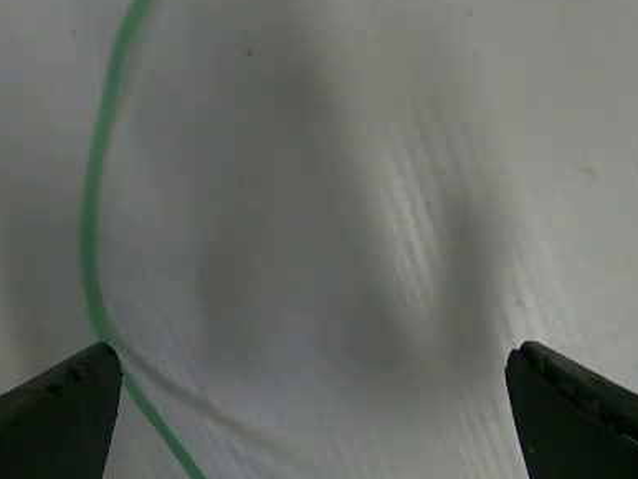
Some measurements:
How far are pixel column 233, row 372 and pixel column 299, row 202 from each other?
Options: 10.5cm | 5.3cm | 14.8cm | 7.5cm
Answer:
5.3cm
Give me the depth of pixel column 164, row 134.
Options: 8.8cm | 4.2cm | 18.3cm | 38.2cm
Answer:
18.3cm
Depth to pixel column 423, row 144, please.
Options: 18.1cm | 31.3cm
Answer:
18.1cm
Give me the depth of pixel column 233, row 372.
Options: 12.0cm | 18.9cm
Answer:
18.9cm
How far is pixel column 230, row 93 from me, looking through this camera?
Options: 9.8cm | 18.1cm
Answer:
18.1cm
